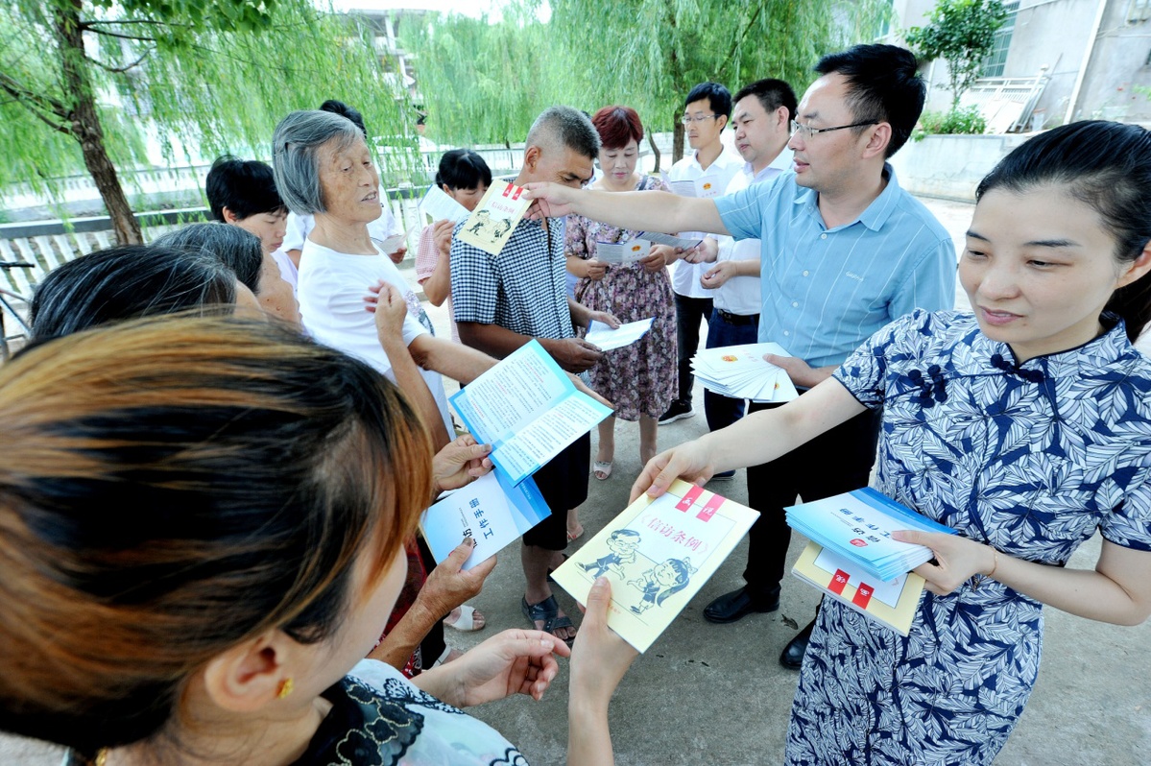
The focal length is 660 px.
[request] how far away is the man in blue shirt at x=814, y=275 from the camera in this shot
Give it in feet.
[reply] 5.9 ft from the camera.
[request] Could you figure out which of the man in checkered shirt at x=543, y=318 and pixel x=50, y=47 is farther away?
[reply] I think pixel x=50, y=47.
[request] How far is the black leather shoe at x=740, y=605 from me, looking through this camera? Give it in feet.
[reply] The camera is 7.0 ft from the black leather shoe at x=740, y=605.
